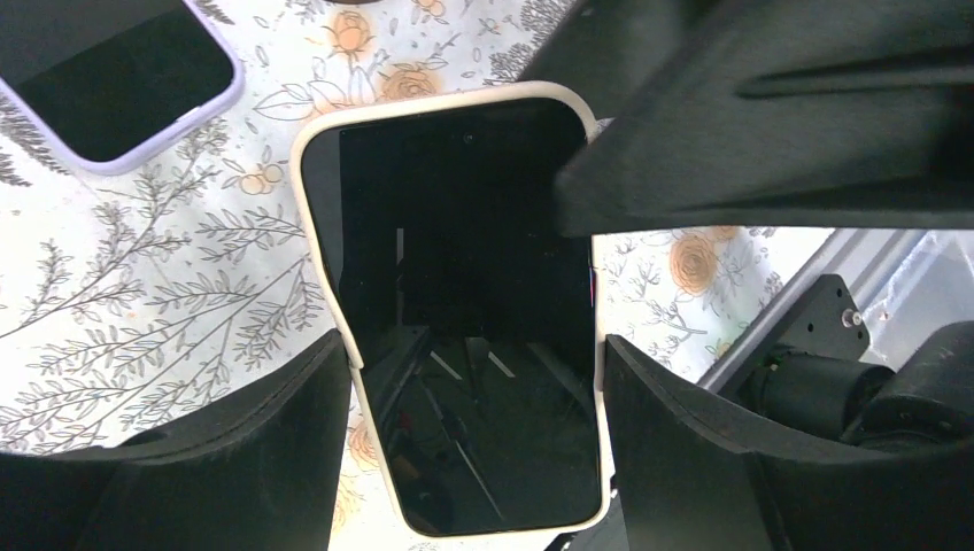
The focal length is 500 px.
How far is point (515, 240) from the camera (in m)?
0.127
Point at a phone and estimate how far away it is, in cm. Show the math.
Position in the image: (461, 287)
Edge pixels: (334, 318), (598, 305)
Size in the image = sqrt((598 - 334)^2 + (318 - 305)^2) = 264 px
Actual size ≈ 7.2 cm
Depth = focal length * actual size / size in the image = 500 * 7.2 / 264 = 13.6 cm
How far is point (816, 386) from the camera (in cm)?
29.2
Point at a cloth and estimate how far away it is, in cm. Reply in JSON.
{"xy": [160, 292], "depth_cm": 20.6}
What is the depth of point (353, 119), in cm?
11.5
